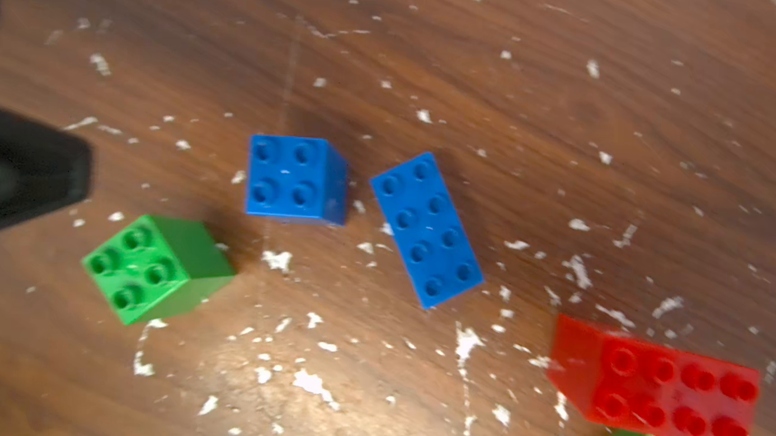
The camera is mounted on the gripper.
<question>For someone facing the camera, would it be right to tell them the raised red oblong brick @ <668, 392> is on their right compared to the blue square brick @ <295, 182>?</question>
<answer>no</answer>
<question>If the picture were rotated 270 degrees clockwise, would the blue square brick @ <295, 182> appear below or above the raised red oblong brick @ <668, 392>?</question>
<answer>below</answer>
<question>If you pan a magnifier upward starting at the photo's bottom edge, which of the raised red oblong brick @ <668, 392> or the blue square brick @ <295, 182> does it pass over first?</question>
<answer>the raised red oblong brick</answer>
